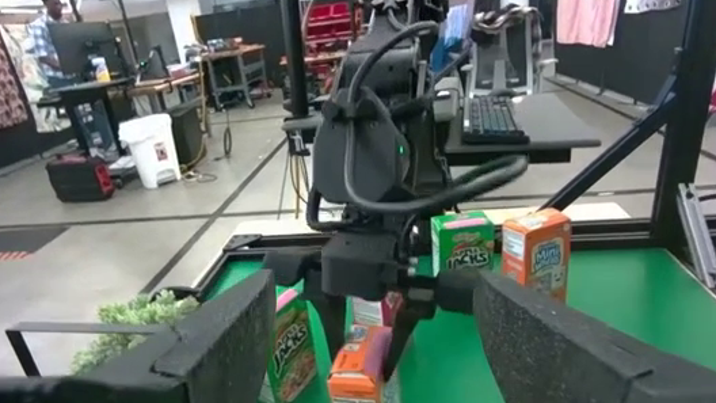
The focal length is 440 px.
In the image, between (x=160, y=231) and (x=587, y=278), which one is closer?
(x=587, y=278)

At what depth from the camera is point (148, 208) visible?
11.414 feet

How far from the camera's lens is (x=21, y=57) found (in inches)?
189.55

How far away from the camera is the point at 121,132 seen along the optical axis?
3.816m

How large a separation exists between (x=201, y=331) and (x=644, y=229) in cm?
81.4

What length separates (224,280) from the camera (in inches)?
28.89

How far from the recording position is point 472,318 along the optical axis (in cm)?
58.1

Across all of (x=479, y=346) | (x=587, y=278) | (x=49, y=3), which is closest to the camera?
(x=479, y=346)

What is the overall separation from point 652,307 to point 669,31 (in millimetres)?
4591

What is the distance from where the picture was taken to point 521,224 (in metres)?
0.550

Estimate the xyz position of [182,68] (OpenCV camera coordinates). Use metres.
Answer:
(-2.058, -1.553, 5.062)

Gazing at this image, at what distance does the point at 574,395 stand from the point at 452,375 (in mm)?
462

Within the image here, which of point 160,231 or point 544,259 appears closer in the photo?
point 544,259

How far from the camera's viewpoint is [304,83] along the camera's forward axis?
1205mm

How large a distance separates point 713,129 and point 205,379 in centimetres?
476.3

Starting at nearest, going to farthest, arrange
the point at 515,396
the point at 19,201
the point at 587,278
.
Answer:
the point at 515,396, the point at 587,278, the point at 19,201

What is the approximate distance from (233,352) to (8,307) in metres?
2.983

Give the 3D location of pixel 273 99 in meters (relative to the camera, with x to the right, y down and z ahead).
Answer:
(-1.167, -1.389, 6.000)

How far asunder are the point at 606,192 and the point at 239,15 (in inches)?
179.39

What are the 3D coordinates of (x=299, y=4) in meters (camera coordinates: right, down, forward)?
(-0.153, -0.506, 1.133)

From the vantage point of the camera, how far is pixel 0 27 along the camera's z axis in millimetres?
4653

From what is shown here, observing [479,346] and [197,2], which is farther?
[197,2]

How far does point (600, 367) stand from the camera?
2.50 inches
